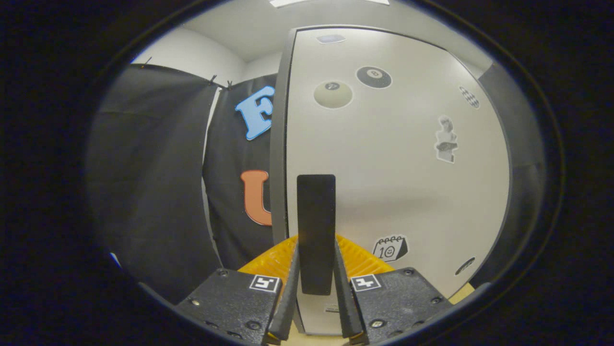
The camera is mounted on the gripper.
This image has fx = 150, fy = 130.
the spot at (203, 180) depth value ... 92.0 centimetres.
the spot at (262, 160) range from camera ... 88.0 centimetres.
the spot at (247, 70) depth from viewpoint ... 143.8 centimetres.
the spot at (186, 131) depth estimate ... 72.1 centimetres.
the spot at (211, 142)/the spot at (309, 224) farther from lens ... The spot at (211, 142).
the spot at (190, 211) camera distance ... 74.7 centimetres.
